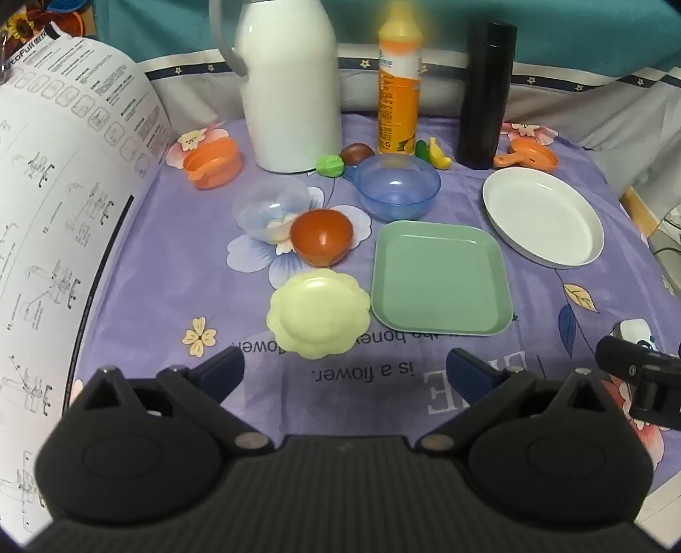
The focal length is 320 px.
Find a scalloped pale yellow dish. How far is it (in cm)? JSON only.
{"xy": [319, 319], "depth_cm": 29.1}
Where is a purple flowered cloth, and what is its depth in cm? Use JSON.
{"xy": [170, 263], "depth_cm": 34.7}
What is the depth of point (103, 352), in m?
0.278
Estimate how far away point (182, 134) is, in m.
0.552
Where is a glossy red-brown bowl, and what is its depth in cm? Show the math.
Pixel: (322, 236)
Edge pixels: (293, 248), (352, 226)
Size in pixels = sqrt((352 - 293)^2 + (248 - 226)^2) = 63 px
Physical size ≈ 6.4 cm
Depth = focal length * physical size / size in pixels = 320 * 6.4 / 63 = 32.5 cm
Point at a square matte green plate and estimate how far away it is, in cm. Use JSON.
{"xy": [441, 278], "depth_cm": 31.6}
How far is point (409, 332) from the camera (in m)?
0.281
